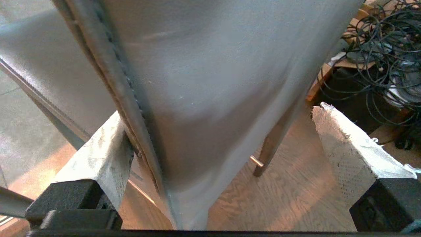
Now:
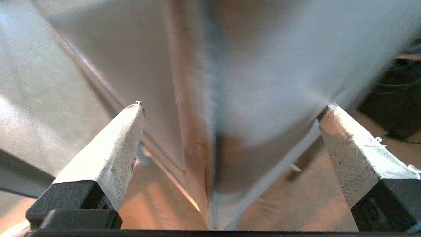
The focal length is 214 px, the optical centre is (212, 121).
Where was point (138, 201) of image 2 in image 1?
hidden
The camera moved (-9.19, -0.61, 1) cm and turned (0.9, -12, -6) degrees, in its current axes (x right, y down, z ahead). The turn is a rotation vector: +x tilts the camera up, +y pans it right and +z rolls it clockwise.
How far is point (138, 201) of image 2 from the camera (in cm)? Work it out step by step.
In image 1: hidden, so can't triangulate
Depth by eye: about 72.2 cm
